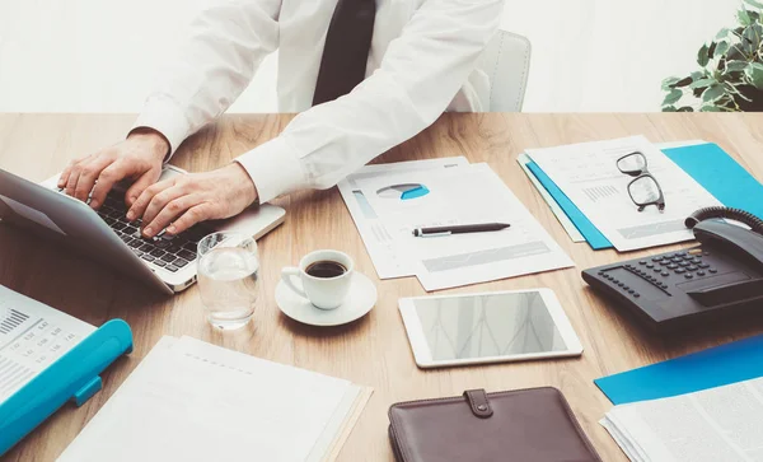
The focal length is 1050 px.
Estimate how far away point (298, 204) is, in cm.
153.4
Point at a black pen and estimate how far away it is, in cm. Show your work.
Pixel: (459, 229)
Edges: (413, 233), (510, 225)
Apparent size = √((510 − 413)² + (233 − 225)²) = 97 px
True size ≈ 13.4 cm
Distance from the camera = focal length × true size / apparent size = 1050 × 13.4 / 97 = 145.1 cm
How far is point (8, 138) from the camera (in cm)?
167.4
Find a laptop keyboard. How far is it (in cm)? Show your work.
Pixel: (155, 246)
Edges: (98, 210), (195, 260)
Apparent size = √((195 − 98)² + (260 − 210)²) = 109 px
True size ≈ 14.5 cm
Distance from the camera = focal length × true size / apparent size = 1050 × 14.5 / 109 = 139.7 cm
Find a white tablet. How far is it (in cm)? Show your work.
Pixel: (487, 327)
Edges: (406, 329), (571, 327)
Apparent size = √((571 − 406)² + (329 − 327)²) = 165 px
True size ≈ 20.3 cm
Distance from the camera = focal length × true size / apparent size = 1050 × 20.3 / 165 = 129.2 cm
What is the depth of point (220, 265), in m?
1.328
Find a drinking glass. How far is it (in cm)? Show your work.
Pixel: (228, 279)
Edges: (226, 233), (230, 329)
Apparent size = √((230 − 226)² + (329 − 233)²) = 96 px
True size ≈ 11.7 cm
Distance from the camera = focal length × true size / apparent size = 1050 × 11.7 / 96 = 128.0 cm
